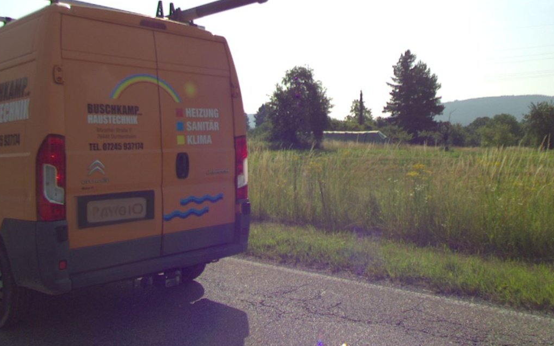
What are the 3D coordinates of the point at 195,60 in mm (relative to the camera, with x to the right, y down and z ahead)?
(-536, -718, 3504)

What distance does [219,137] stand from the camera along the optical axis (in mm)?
3654

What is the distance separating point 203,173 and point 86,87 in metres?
0.90

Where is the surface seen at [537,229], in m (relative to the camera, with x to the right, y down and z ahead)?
(3.08, 0.65, 6.35)

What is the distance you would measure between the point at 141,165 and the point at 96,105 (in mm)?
470

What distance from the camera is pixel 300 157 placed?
13.9ft

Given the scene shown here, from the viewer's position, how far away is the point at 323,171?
4.47m

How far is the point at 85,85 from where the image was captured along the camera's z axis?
3358mm

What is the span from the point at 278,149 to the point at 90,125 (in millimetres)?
1363

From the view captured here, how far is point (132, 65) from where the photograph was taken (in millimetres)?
3131

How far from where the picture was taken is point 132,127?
10.1 feet

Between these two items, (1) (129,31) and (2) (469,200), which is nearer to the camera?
(1) (129,31)

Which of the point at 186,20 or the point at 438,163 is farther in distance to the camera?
the point at 438,163

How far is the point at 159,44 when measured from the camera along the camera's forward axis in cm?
329

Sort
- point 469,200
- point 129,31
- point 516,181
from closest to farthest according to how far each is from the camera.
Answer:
point 129,31 < point 516,181 < point 469,200

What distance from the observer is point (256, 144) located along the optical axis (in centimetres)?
387

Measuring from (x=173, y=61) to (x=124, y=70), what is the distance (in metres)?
0.35

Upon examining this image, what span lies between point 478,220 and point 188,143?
4826mm

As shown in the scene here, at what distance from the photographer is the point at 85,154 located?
339 centimetres

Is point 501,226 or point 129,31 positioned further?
point 501,226

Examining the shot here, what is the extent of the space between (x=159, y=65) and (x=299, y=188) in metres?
1.52

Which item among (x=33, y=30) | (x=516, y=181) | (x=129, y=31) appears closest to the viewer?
(x=129, y=31)

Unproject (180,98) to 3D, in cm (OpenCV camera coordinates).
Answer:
(-61, -46, 339)
